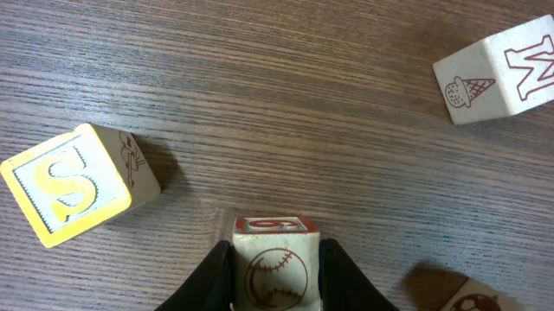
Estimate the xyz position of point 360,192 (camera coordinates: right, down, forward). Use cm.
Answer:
(3.7, 1.6, 12.7)

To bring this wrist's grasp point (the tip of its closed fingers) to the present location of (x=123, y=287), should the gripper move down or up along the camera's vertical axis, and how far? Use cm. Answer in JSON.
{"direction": "down", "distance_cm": 2.1}

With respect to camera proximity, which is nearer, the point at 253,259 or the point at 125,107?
the point at 253,259

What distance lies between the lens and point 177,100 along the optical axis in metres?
0.119

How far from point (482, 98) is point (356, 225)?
0.238 ft

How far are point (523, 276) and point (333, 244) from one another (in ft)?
0.373

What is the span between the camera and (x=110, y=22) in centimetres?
11.7

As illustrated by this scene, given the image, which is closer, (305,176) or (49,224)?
(49,224)

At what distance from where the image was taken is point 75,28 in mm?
116

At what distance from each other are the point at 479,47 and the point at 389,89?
36 millimetres

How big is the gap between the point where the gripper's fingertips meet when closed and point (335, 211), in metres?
0.041

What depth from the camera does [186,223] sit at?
0.119 meters

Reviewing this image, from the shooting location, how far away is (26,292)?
11.2 cm

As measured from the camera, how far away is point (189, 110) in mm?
120

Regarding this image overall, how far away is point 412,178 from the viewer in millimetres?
129

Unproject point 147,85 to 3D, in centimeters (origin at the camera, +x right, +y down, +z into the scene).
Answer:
(-5.5, -3.0, 11.8)

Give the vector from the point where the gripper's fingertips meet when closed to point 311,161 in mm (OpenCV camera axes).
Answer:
(16, -32, 30)

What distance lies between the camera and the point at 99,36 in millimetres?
117

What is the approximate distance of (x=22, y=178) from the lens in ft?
0.277

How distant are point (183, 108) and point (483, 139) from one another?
140mm

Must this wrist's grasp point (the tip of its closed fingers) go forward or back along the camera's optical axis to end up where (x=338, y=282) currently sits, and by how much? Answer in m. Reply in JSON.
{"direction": "back", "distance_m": 0.026}

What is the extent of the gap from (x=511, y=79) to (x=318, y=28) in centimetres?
7.8

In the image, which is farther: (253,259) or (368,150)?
(368,150)

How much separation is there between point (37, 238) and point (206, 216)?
0.068m

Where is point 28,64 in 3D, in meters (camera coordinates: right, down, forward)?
(-0.102, -0.038, 0.114)
